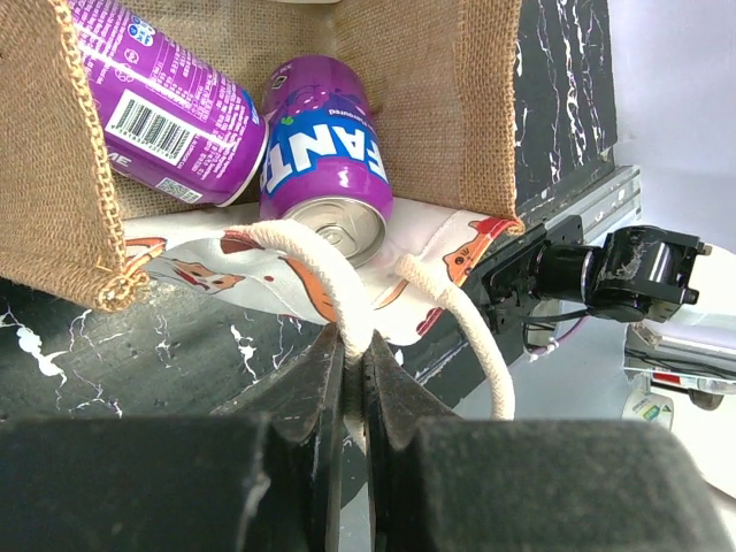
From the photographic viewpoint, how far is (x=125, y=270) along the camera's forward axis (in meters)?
0.107

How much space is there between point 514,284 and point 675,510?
0.470 meters

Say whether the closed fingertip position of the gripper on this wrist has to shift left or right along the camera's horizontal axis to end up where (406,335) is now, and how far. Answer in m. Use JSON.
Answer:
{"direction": "right", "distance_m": 0.022}

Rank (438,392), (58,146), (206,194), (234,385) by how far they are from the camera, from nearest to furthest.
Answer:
(58,146) → (206,194) → (234,385) → (438,392)

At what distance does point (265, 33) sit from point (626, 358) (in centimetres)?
72.3

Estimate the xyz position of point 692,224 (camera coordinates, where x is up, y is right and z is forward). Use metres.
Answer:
(0.078, 0.477, 0.638)

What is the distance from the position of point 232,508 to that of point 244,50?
286 millimetres

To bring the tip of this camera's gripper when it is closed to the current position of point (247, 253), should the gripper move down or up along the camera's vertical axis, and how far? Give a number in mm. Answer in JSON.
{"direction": "up", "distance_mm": 27}

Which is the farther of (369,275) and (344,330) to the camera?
(369,275)

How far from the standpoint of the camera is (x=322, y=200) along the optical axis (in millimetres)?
204

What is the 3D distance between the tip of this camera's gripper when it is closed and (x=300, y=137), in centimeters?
10.9

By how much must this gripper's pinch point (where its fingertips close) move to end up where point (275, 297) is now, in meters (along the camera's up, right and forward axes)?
(0.012, -0.030, 0.020)

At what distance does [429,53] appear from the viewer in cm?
22.3

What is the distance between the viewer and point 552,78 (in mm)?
493

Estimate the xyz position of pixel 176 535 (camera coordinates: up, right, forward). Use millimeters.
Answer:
(-17, -12, 29)

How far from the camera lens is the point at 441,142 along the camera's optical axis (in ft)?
0.764

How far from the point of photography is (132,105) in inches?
7.00

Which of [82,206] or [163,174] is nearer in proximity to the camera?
[82,206]

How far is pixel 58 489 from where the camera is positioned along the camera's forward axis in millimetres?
31

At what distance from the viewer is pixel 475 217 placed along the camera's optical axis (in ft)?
0.729

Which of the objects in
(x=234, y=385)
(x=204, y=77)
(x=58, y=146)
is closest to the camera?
(x=58, y=146)

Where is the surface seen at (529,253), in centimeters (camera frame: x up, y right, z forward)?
(2.8, 18.4, 48.7)

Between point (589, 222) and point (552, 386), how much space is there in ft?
0.720

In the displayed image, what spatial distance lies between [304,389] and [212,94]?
0.157 meters

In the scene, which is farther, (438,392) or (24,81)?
(438,392)

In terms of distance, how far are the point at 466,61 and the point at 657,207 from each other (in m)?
0.602

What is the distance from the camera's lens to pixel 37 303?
0.713 ft
